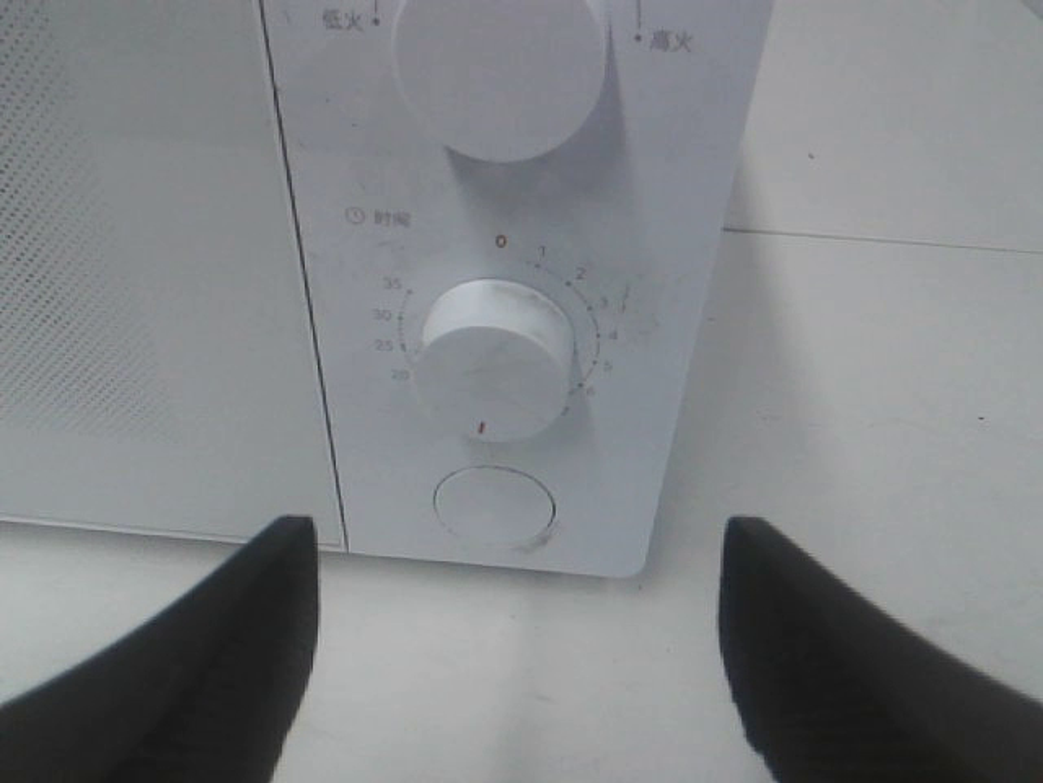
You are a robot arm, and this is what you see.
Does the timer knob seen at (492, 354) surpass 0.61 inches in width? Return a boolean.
true
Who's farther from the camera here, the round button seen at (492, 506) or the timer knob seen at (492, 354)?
the round button
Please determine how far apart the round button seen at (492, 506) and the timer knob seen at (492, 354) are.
2.9 inches
